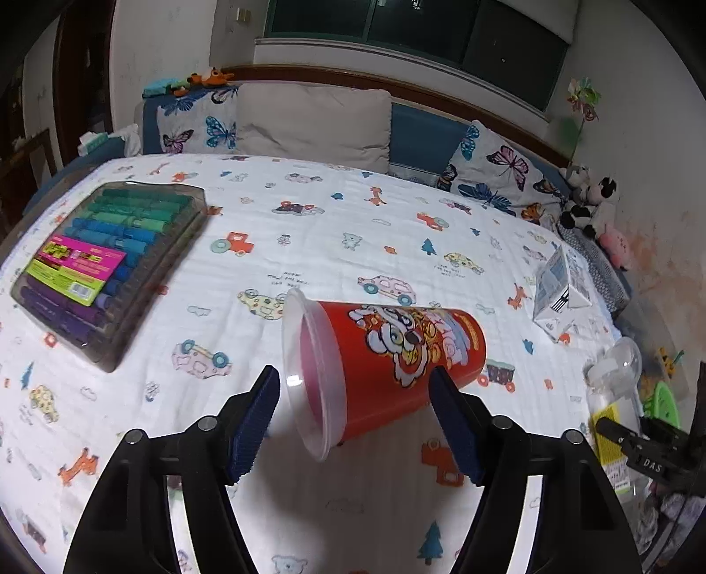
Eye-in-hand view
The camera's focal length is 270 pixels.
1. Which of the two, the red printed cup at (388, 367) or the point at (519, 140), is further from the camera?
The point at (519, 140).
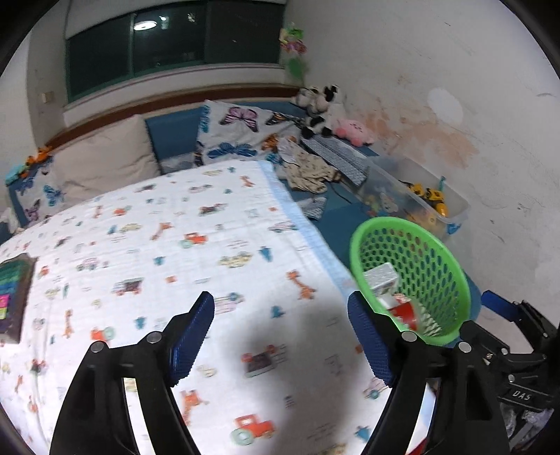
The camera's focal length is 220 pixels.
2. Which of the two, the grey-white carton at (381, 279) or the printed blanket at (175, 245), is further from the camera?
The grey-white carton.
